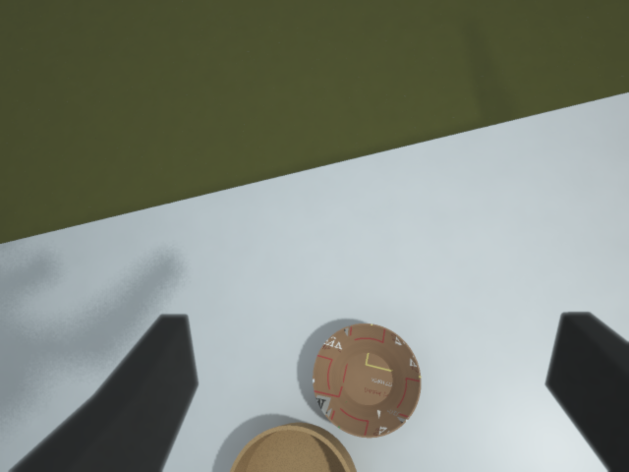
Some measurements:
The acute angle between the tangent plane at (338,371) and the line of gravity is 42°.
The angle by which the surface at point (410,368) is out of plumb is 40°.
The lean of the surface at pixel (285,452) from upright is 90°.
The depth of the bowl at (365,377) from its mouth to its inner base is 3cm.
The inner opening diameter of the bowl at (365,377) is 11cm.
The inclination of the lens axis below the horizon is 67°.
